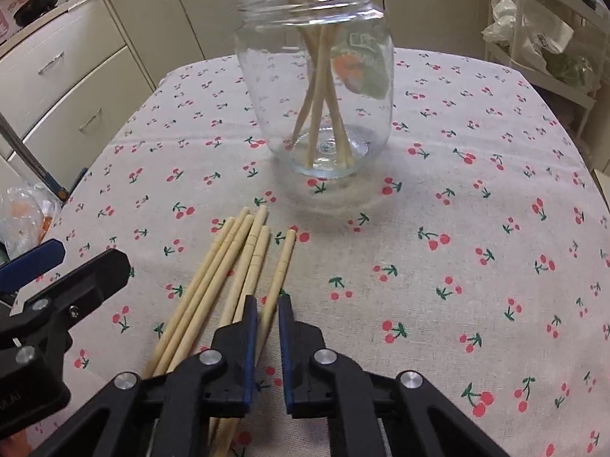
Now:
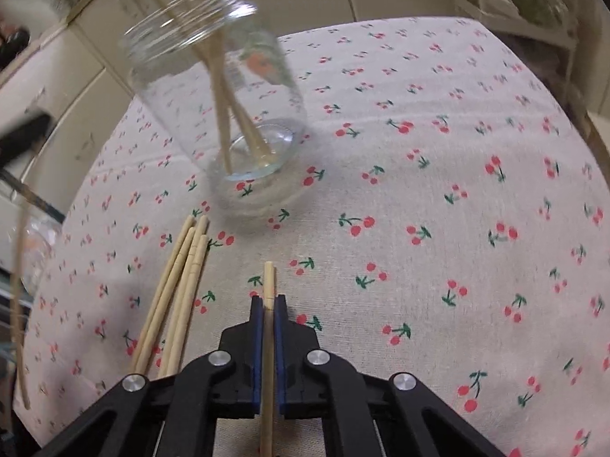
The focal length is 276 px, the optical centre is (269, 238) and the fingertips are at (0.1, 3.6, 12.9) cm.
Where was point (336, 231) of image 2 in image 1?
[416, 243]
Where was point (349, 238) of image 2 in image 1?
[428, 250]
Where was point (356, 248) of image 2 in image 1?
[434, 261]
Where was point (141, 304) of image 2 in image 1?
[183, 294]
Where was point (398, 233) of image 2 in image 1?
[469, 252]
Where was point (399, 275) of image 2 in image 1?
[472, 290]
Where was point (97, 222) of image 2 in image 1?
[122, 194]
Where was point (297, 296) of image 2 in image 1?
[382, 301]
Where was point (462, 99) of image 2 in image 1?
[512, 143]
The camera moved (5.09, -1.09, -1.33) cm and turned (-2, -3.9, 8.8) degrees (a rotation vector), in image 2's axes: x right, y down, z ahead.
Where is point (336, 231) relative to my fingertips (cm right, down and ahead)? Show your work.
In image 1: (416, 243)
Lens distortion: too large to triangulate
Depth ≈ 13.7 cm
Right of the camera = (x - centre x) · depth / focal length = (336 - 269) · 13.7 / 276 = 3.3 cm
Down from the camera = (y - centre y) · depth / focal length = (231 - 238) · 13.7 / 276 = -0.3 cm
From the fingertips = (right, down, depth) - fingertips = (3.3, -0.3, 13.7) - (0.1, 3.6, 12.9) = (3.2, -3.9, 0.8) cm
Would closing now pinch that exact spot? no
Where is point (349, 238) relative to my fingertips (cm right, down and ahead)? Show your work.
In image 1: (428, 250)
Lens distortion: too large to triangulate
Depth ≈ 13.3 cm
Right of the camera = (x - centre x) · depth / focal length = (349 - 269) · 13.3 / 276 = 3.9 cm
Down from the camera = (y - centre y) · depth / focal length = (238 - 238) · 13.3 / 276 = 0.0 cm
From the fingertips = (right, down, depth) - fingertips = (3.9, 0.0, 13.3) - (0.1, 3.6, 12.9) = (3.8, -3.6, 0.4) cm
Would closing now pinch that exact spot? no
